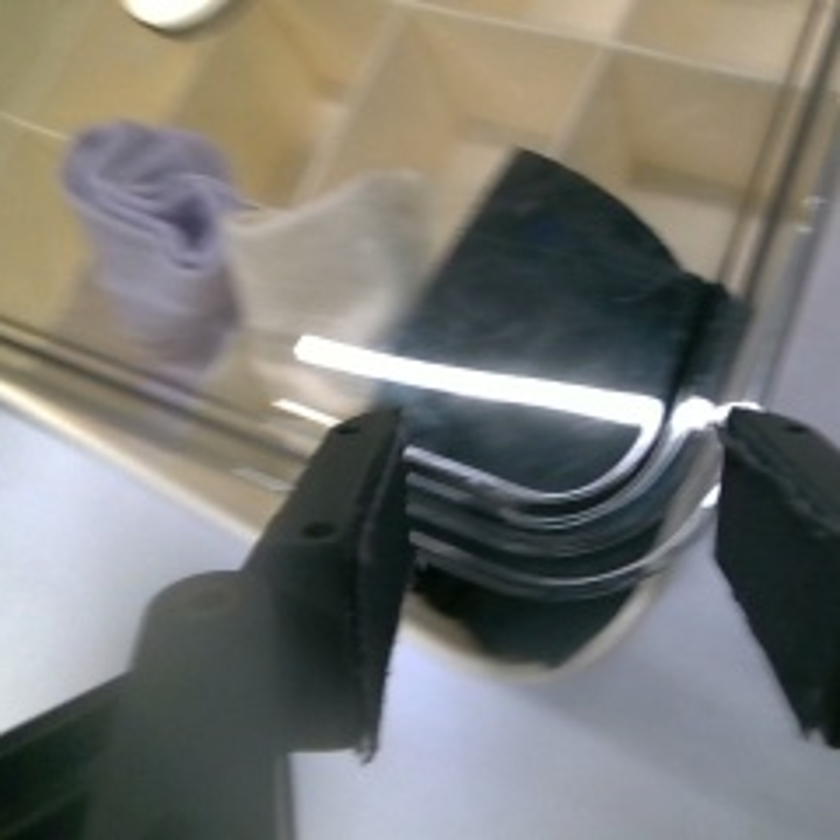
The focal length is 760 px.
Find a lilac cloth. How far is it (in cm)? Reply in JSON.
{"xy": [148, 183], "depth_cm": 17.2}
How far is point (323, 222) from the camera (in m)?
0.147
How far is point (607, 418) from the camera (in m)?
0.121
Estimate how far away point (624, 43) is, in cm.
16.9
